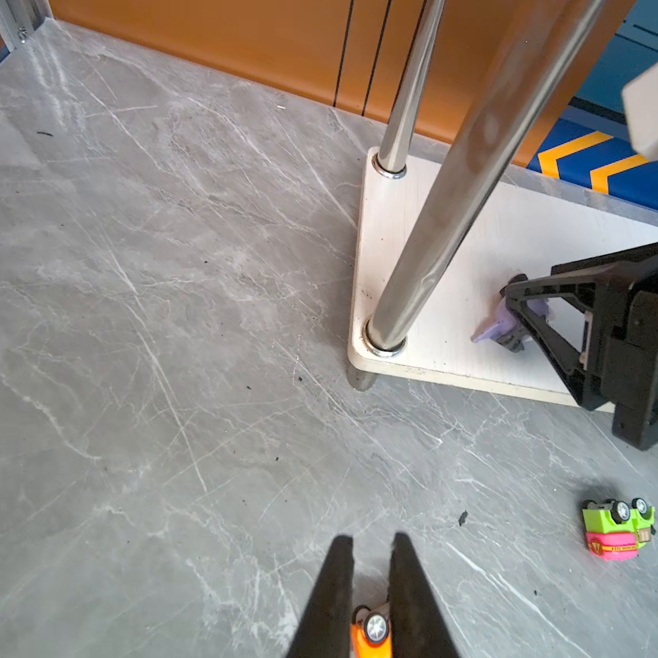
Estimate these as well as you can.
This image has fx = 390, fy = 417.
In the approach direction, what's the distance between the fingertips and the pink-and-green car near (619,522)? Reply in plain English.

Something like 12.8 cm.

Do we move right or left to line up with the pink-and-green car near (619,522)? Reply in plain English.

Going by the photo, right.

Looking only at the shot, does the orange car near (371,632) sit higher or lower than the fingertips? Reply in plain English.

The orange car near (371,632) is lower in the shot.

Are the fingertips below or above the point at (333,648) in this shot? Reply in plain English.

The fingertips appear above the point at (333,648) in the shot.

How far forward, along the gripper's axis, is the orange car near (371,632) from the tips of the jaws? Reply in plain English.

5.7 cm or so.

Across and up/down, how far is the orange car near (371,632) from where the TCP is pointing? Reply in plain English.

Shift it 0.2 cm to the right and 14.0 cm down.

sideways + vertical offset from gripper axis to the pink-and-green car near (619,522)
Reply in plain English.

Aligning the claw with the pink-and-green car near (619,522) in the gripper frame takes 18.2 cm to the right and 15.0 cm down.

